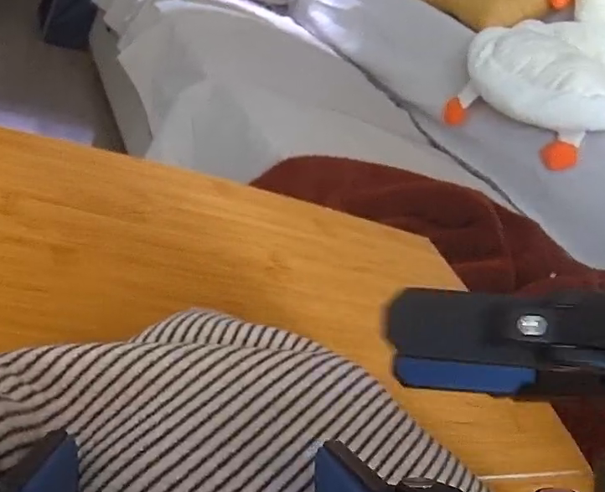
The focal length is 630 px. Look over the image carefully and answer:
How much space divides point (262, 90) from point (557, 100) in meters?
0.578

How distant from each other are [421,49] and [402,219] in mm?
1019

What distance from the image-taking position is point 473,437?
345 millimetres

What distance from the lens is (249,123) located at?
0.963 m

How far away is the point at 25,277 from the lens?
0.271m

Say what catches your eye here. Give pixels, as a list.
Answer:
- once-lifted striped garment (209, 462)

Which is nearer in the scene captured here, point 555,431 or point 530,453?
point 530,453

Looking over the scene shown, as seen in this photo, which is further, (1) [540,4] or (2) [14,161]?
(1) [540,4]

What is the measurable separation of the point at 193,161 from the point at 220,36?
392 mm

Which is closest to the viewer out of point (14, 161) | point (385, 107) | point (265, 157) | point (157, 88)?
point (14, 161)

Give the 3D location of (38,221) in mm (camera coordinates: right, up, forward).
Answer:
(-138, 14, 311)

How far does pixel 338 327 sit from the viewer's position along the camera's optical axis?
14.60 inches

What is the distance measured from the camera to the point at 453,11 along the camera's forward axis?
1.611 m

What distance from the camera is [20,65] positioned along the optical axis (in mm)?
1858

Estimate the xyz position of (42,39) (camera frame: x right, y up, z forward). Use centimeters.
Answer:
(-95.4, 80.6, 215.5)

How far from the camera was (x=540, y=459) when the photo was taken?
364mm

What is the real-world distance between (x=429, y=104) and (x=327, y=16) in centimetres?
62.7

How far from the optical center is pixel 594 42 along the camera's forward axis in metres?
1.271
